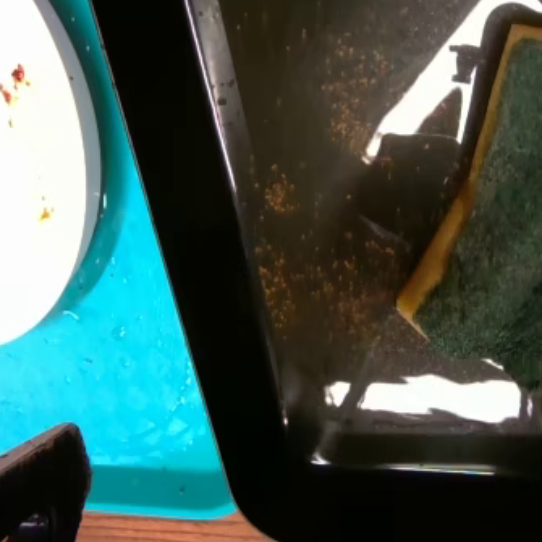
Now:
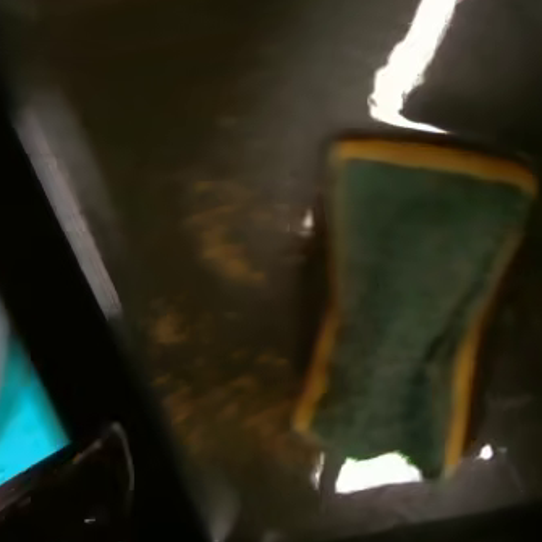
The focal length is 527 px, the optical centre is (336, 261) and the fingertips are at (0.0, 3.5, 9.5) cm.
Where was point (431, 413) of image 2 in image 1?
out of view
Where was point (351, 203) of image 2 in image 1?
[522, 84]
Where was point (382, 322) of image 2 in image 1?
[526, 218]
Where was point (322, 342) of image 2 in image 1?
[446, 232]
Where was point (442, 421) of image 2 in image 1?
out of view
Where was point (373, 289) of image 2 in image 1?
[523, 183]
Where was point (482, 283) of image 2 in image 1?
out of view
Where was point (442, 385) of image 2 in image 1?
out of view
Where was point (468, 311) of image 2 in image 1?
out of view
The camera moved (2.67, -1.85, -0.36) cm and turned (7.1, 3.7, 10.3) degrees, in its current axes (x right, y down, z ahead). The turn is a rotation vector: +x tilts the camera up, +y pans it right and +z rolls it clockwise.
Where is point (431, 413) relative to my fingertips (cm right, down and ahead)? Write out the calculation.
In image 1: out of view, so can't triangulate
Depth by eye ≈ 15.3 cm
Right of the camera = (x - centre x) * depth / focal length = (431 - 336) * 15.3 / 527 = 2.8 cm
Down from the camera = (y - centre y) * depth / focal length = (413 - 261) * 15.3 / 527 = 4.4 cm
Offset = (right, down, depth) - fingertips = (2.8, 4.4, 15.3) - (0.0, 3.5, 9.5) = (2.8, 0.9, 5.8) cm
Would the fingertips close on that exact spot? no
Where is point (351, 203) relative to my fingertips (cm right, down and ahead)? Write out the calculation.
In image 1: (522, 84)
Lens distortion: small
With the camera's turn undone = (522, 84) rotated by (-7.1, -3.7, -10.3) degrees = (452, 131)
Shift in x = 452 - 351 = 101 px
Pixels from centre = 452 - 336 = 116 px
Depth = (focal length * move right - pixels from centre * move ahead) / shift = (527 * 2.67 - 116 * (-0.36)) / 101 = (1407.09 - (-41.76)) / 101 = 1448.85 / 101 = 14.3 cm
Right of the camera = (x - centre x) * depth / focal length = (351 - 336) * 14.3 / 527 = 0.4 cm
Down from the camera = (y - centre y) * depth / focal length = (203 - 261) * 14.3 / 527 = -1.6 cm
Offset = (right, down, depth) - fingertips = (0.4, -1.6, 14.3) - (0.0, 3.5, 9.5) = (0.4, -5.1, 4.8) cm
Would the fingertips close on that exact spot? no
